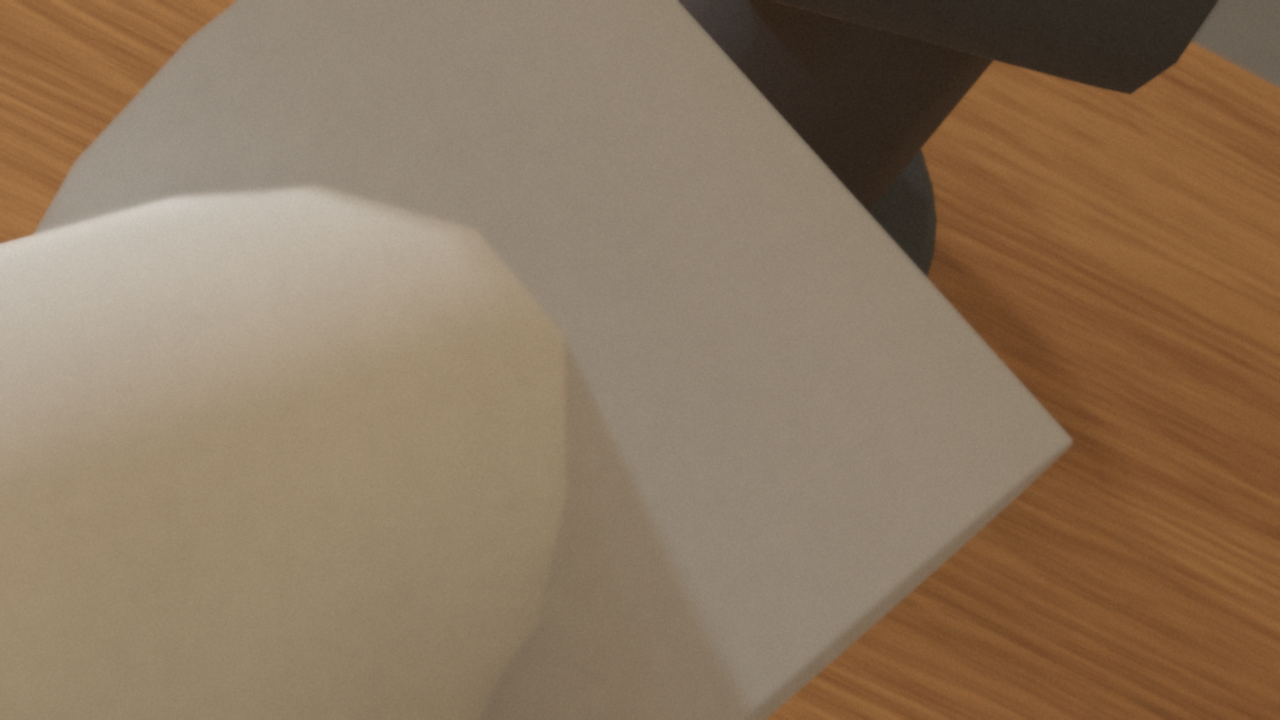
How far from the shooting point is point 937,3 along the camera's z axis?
1.664 ft

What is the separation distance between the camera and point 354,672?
7.51 inches

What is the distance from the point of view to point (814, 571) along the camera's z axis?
7.96 inches

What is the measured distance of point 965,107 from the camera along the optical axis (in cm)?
70.2

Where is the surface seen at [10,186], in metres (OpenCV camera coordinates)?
(-0.135, -0.037, 0.592)

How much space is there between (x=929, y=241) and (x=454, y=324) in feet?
1.444

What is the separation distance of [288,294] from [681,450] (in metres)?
0.032

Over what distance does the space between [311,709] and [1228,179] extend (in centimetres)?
56.9

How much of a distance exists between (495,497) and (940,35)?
0.337 meters

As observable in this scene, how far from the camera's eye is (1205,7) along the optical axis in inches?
20.06

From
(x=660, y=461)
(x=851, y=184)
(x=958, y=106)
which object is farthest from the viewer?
(x=958, y=106)

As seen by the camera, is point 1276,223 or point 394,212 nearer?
point 394,212

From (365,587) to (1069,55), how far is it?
0.355 meters

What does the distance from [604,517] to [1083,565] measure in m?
0.458

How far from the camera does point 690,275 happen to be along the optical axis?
208mm

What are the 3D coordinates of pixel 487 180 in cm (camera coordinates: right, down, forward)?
(-1.2, -1.4, 20.8)

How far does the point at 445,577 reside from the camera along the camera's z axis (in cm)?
19.5

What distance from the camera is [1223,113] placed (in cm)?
73.5

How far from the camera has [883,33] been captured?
1.745 ft

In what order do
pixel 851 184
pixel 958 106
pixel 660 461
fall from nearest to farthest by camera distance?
1. pixel 660 461
2. pixel 851 184
3. pixel 958 106

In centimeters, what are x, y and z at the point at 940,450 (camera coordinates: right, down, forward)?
(2.3, 0.7, 20.9)

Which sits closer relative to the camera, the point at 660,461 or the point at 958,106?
the point at 660,461
